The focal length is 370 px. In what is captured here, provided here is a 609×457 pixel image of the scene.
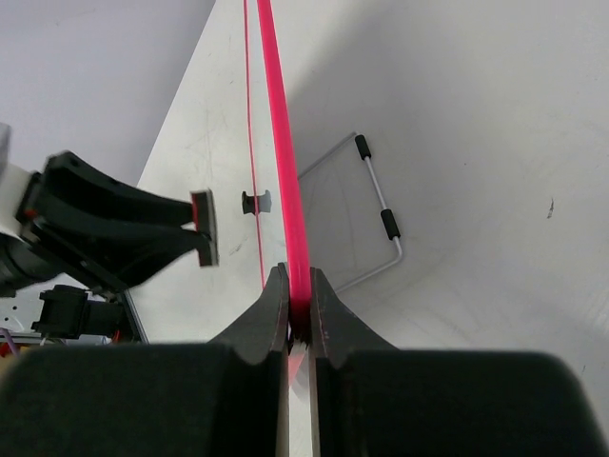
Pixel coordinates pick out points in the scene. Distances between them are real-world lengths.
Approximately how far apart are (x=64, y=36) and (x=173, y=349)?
3.058 feet

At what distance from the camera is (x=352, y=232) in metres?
0.352

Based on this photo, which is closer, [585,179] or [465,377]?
[465,377]

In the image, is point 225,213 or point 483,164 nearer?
point 483,164

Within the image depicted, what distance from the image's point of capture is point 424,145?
1.040ft

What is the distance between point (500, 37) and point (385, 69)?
0.361 ft

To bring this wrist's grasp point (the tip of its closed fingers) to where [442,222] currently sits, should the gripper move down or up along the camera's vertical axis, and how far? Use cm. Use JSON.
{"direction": "up", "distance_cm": 2.6}

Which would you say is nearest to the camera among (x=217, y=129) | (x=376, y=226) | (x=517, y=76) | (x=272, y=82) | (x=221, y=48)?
(x=272, y=82)

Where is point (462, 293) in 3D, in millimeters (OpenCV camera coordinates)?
(112, 43, 264)

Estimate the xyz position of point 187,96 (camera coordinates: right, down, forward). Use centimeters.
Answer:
(-24.5, -28.5, 77.0)

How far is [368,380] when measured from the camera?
1.30 inches

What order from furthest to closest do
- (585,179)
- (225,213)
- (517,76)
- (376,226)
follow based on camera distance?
(225,213) → (376,226) → (517,76) → (585,179)

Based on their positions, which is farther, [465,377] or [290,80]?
[290,80]

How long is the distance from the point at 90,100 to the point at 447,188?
2.651 feet

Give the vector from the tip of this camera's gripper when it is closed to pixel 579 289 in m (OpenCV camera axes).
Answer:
(0.162, 0.016, 0.067)

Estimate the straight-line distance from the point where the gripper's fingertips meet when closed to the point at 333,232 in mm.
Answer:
223

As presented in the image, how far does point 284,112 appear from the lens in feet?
0.442

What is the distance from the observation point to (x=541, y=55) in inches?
10.36

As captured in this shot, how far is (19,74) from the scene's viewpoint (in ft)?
2.356

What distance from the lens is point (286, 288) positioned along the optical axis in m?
0.118

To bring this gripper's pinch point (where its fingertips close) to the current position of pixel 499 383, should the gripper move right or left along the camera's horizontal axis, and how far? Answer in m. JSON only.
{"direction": "right", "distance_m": 0.018}

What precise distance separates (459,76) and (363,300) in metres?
0.205

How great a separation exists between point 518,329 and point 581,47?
19.2 cm

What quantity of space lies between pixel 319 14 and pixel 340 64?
0.367 feet

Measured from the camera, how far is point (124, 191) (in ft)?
0.980

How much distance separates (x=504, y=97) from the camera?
275mm

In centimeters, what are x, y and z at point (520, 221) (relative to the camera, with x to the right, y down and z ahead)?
(14.4, -0.8, 24.7)
